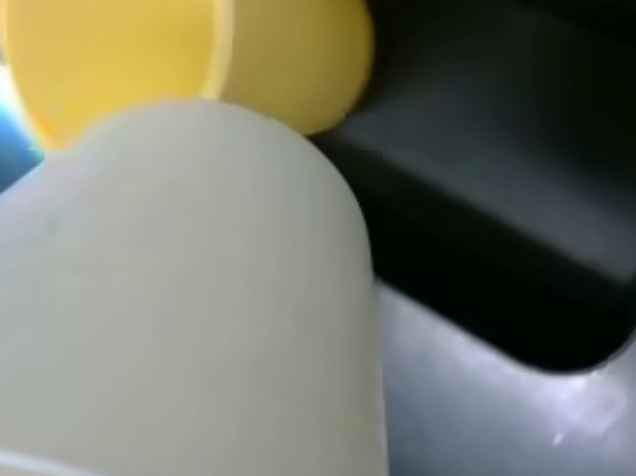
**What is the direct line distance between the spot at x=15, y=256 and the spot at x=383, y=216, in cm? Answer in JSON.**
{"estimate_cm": 16.8}

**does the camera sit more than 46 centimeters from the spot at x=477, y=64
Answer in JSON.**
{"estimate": false}

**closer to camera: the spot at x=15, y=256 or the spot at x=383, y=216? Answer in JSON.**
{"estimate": "spot at x=15, y=256"}

